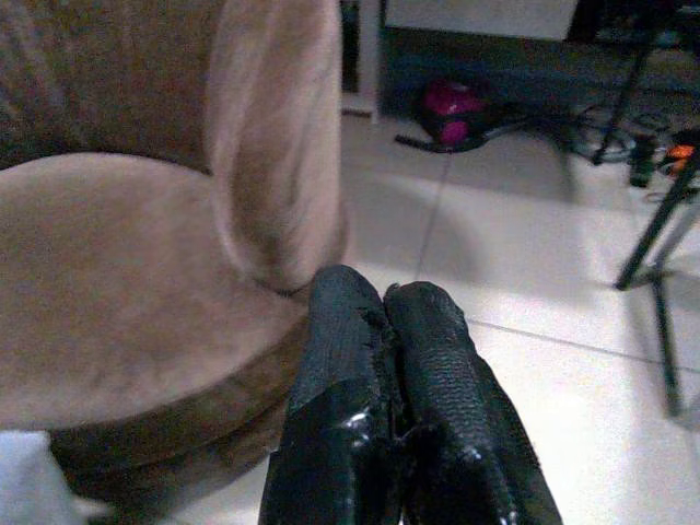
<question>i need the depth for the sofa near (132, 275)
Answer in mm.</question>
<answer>580 millimeters</answer>
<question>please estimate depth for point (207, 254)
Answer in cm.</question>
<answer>62.6 centimeters</answer>
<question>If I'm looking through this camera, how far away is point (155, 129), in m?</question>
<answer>0.791 meters</answer>
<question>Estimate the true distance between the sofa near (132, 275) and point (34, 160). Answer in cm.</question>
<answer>47.9 centimeters</answer>
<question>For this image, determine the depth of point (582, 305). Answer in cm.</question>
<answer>104.0 centimeters</answer>
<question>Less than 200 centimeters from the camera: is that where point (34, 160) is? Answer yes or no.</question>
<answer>yes</answer>
